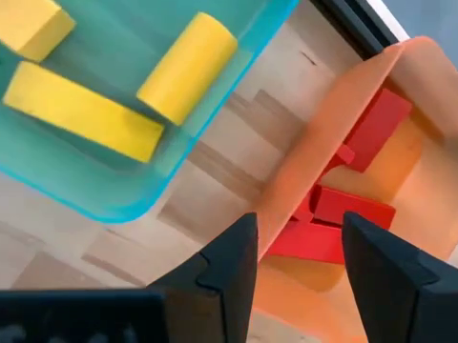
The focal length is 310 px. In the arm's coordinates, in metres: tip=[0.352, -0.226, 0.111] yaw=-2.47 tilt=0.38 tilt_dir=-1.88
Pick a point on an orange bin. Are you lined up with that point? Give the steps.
Orange bin: at (432, 174)
Where the gripper would land: (236, 174)
Error right in the image ≈ 0.168 m
Error up in the image ≈ -0.007 m
Image right, in the arm's axes = (cos(yaw), sin(yaw)) = (cos(-2.47), sin(-2.47)) = (-0.783, -0.622)
Image up, in the arm's axes = (-sin(yaw), cos(yaw)) = (0.622, -0.783)
Move = error right × image right + error up × image up = 0.168 × (-0.783, -0.622) + (-0.007) × (0.622, -0.783) = (-0.136, -0.099) m
New position = tip + move = (0.352, -0.226) + (-0.136, -0.099) = (0.216, -0.325) m
Length of the move = √((-0.136)² + (-0.099)²) = 0.168 m
Lined up (within 0.02 m)? 0.168 ≥ 0.02, so no
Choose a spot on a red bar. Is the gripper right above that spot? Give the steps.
Red bar: at (337, 201)
Where the gripper would land: (236, 174)
Error right in the image ≈ 0.073 m
Error up in the image ≈ -0.022 m
Image right, in the arm's axes = (cos(yaw), sin(yaw)) = (cos(-2.47), sin(-2.47)) = (-0.783, -0.622)
Image up, in the arm's axes = (-sin(yaw), cos(yaw)) = (0.622, -0.783)
Move = error right × image right + error up × image up = 0.073 × (-0.783, -0.622) + (-0.022) × (0.622, -0.783) = (-0.071, -0.028) m
New position = tip + move = (0.352, -0.226) + (-0.071, -0.028) = (0.281, -0.254) m
Length of the move = √((-0.071)² + (-0.028)²) = 0.076 m
Lined up (within 0.02 m)? 0.076 ≥ 0.02, so no
